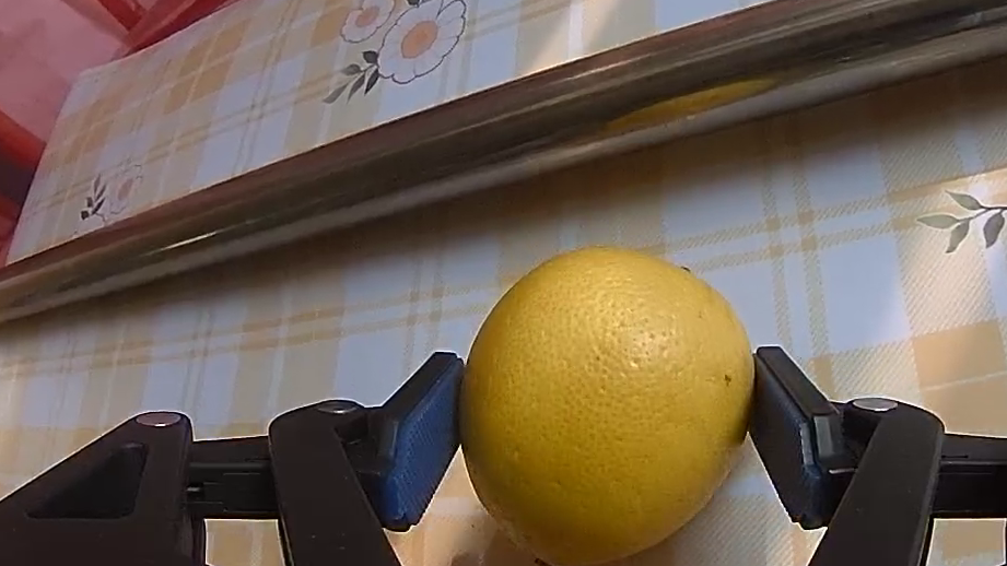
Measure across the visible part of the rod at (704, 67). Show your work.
True size ≈ 2.5 cm
Endpoints: (693, 24), (719, 125)
Size in the image = sqrt((719 - 693)^2 + (125 - 24)^2) = 104 px
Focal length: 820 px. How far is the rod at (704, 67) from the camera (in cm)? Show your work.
Depth = focal length * true size / size in the image = 820 * 2.5 / 104 = 19.7 cm
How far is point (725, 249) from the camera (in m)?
0.194
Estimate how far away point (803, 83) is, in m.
0.186
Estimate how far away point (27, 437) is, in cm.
29.1
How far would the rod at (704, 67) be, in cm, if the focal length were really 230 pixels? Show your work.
Depth = focal length * true size / size in the image = 230 * 2.5 / 104 = 5.5 cm
